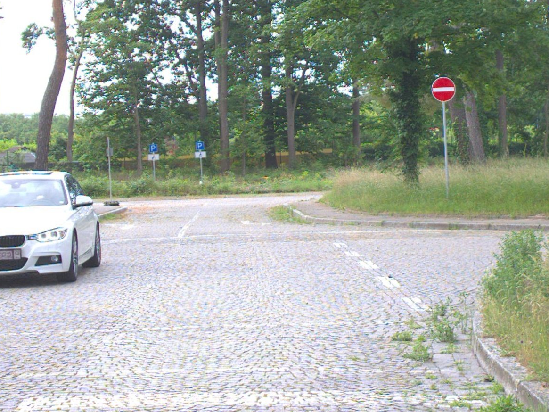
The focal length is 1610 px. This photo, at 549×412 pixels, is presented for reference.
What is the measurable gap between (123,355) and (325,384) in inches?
97.2

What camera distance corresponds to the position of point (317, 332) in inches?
565

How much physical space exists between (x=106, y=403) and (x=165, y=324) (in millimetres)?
5001

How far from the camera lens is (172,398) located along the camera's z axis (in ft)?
34.7

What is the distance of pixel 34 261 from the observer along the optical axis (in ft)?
67.9

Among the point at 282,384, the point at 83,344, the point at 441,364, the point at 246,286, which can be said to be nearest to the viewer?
the point at 282,384

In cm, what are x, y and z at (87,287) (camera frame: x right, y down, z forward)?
(-233, 101, 2015)

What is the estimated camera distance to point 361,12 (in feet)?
151

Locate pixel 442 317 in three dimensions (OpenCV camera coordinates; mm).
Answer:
(1597, 1044, 15348)

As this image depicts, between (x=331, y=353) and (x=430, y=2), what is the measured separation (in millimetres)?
29767

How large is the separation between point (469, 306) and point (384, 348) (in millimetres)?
3675

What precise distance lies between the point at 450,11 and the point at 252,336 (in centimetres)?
2766

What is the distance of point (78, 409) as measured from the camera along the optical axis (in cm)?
1010

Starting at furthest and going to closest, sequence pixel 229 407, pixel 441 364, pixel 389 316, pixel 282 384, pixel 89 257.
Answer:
pixel 89 257
pixel 389 316
pixel 441 364
pixel 282 384
pixel 229 407

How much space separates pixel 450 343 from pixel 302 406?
3210 mm

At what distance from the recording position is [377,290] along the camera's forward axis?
1871 cm

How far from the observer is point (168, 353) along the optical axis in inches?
508

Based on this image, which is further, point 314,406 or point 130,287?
point 130,287

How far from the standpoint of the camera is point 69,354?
13.0 m

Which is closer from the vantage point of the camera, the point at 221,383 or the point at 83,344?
the point at 221,383

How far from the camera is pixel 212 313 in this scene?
16138 mm

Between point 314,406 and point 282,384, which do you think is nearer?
point 314,406

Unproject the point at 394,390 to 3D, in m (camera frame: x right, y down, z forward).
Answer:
(0.81, 1.24, 10.98)
